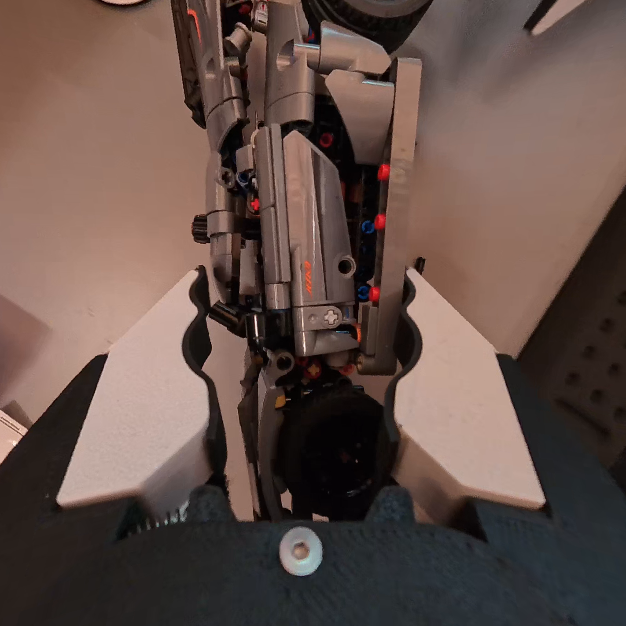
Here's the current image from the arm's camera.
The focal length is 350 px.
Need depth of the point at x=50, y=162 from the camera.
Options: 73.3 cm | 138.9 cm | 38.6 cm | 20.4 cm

20.4 cm

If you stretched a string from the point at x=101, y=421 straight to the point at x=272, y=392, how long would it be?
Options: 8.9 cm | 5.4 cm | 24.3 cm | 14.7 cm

5.4 cm

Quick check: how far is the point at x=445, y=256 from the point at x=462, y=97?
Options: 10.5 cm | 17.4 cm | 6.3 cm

10.5 cm

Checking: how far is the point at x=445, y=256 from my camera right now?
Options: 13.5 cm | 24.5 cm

24.5 cm

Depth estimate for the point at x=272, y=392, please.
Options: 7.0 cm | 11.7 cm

11.7 cm

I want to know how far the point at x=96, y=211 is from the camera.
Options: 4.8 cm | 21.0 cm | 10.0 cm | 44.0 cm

21.0 cm

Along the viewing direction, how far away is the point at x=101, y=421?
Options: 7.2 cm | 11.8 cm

7.2 cm

